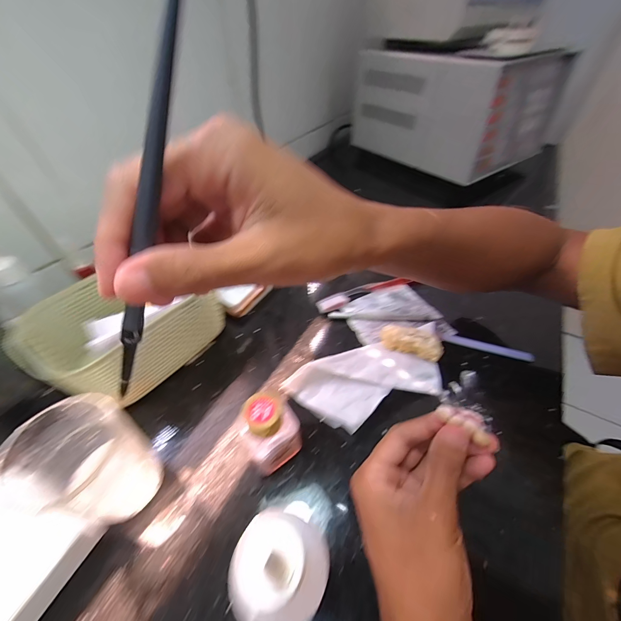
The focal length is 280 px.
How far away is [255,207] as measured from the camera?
0.119 m

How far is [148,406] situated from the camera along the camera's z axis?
0.276 meters

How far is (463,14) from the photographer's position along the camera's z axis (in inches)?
20.16

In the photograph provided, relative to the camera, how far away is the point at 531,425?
1.676 ft

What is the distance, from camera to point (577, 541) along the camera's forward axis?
0.314 meters

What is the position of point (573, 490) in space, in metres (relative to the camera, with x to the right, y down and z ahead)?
(0.351, 0.240, 0.375)

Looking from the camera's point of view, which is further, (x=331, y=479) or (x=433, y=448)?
(x=331, y=479)

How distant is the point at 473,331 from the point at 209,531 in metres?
0.394

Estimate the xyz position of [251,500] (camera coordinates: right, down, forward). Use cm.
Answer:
(-4.8, 15.5, 23.0)

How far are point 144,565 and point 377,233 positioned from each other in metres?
0.279

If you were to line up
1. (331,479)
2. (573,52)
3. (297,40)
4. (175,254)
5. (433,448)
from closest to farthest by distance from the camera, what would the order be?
(175,254) < (433,448) < (331,479) < (573,52) < (297,40)

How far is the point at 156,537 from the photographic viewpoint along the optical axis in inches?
8.40

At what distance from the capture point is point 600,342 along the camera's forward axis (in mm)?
246

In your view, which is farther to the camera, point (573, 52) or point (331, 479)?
point (573, 52)

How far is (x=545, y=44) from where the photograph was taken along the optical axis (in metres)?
0.495

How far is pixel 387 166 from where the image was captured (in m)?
0.710

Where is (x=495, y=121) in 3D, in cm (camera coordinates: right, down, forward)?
(36.7, -37.5, 55.8)

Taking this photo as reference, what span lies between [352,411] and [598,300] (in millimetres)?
227

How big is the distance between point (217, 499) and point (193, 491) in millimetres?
22

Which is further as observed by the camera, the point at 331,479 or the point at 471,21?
the point at 471,21

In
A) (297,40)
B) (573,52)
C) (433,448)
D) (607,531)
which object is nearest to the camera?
(433,448)

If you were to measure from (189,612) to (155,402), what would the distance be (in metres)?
0.161

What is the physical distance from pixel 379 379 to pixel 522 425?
41.3 cm
